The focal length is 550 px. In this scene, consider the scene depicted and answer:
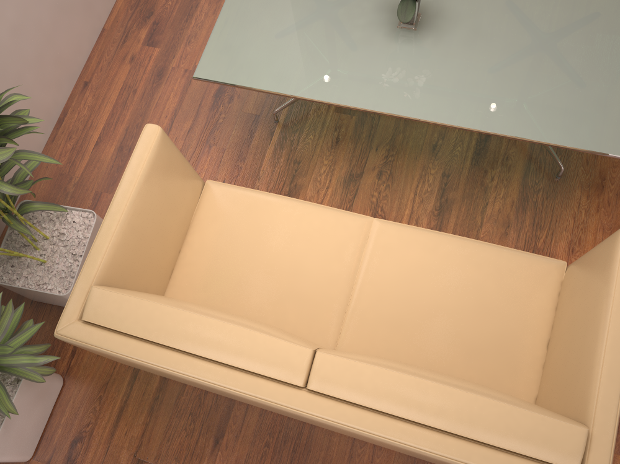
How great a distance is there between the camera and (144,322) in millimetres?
1764

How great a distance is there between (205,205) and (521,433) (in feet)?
5.01

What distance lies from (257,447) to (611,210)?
1.96 meters

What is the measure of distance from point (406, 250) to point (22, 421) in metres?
1.82

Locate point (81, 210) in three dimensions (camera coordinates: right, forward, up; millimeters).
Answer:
(-1076, 2590, 101)

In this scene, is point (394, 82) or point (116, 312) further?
point (394, 82)

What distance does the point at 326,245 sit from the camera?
7.32 feet

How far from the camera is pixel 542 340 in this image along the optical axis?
200 centimetres

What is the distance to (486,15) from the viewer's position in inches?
94.4

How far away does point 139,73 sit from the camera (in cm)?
325

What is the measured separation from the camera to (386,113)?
228 cm

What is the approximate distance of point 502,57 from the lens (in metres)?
2.31

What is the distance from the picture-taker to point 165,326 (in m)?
1.75

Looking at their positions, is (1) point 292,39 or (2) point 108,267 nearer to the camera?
(2) point 108,267

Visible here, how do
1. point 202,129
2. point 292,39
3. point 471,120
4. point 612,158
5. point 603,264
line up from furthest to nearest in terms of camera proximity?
1. point 202,129
2. point 612,158
3. point 292,39
4. point 471,120
5. point 603,264

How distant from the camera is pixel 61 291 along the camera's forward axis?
2442 mm

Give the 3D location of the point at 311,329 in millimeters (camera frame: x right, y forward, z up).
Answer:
(5, 2124, -382)

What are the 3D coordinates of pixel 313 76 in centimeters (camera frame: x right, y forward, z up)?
(2, 239, 65)

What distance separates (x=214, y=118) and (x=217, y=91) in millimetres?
178

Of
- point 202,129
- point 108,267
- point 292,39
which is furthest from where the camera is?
point 202,129

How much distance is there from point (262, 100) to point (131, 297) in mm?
1615

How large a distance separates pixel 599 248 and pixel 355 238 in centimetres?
88

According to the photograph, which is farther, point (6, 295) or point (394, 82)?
point (6, 295)
